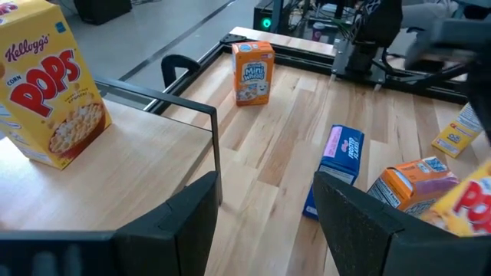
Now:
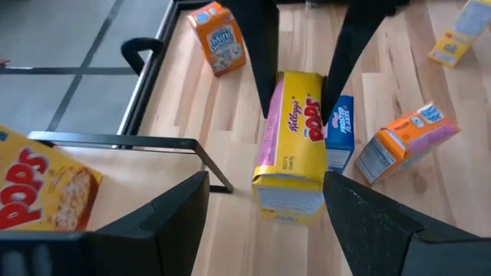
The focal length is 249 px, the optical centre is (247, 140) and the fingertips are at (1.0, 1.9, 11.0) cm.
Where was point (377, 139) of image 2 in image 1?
[382, 179]
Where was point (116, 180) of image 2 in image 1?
[123, 130]
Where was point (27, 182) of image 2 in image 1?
[54, 78]
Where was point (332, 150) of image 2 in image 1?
[337, 171]
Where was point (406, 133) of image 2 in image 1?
[412, 175]
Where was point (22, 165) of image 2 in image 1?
[60, 62]
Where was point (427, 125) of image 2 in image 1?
[432, 172]
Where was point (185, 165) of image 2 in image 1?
[193, 137]
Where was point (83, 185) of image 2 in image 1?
[92, 118]
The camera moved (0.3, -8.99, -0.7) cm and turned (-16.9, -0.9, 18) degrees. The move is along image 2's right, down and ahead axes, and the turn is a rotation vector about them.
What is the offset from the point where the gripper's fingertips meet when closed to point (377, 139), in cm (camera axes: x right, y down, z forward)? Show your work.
Same point in image 1: (382, 179)
Lens distortion: small
Corrected for the turn = (382, 179) rotated by (16.9, 0.9, -18) degrees = (384, 60)
Disparity in y = 60 - 139 = -79 px
Pixels from centre = 60 - 140 = -80 px
Depth = (focal length * move down - pixels from centre * move ahead) / disparity = (249 * (-8.99) - (-80) * (-0.7)) / (-79) = (-2238.51 - 56) / (-79) = -2294.51 / (-79) = 29.0 cm
Right of the camera = (x - centre x) * depth / focal length = (377 - 247) * 29.0 / 249 = 15.1 cm
Down from the camera = (y - centre y) * depth / focal length = (139 - 140) * 29.0 / 249 = -0.1 cm
From the fingertips = (right, down, depth) - fingertips = (15.1, -0.1, 29.0) - (1.0, 1.9, 11.0) = (14.1, -2.0, 18.0) cm
Is that point where the fingertips would close? no
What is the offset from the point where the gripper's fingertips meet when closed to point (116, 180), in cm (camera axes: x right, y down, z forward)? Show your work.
Same point in image 1: (123, 130)
Lens distortion: small
Corrected for the turn = (123, 130) rotated by (16.9, 0.9, -18) degrees = (115, 96)
Disparity in y = 96 - 180 = -84 px
Pixels from centre = 96 - 140 = -44 px
Depth = (focal length * move down - pixels from centre * move ahead) / disparity = (249 * (-8.99) - (-44) * (-0.7)) / (-84) = (-2238.51 - 30.8) / (-84) = -2269.31 / (-84) = 27.0 cm
Right of the camera = (x - centre x) * depth / focal length = (116 - 247) * 27.0 / 249 = -14.2 cm
Down from the camera = (y - centre y) * depth / focal length = (180 - 140) * 27.0 / 249 = 4.3 cm
From the fingertips = (right, down, depth) - fingertips = (-14.2, 4.3, 27.0) - (1.0, 1.9, 11.0) = (-15.2, 2.4, 16.0) cm
Is that point where the fingertips would close? no
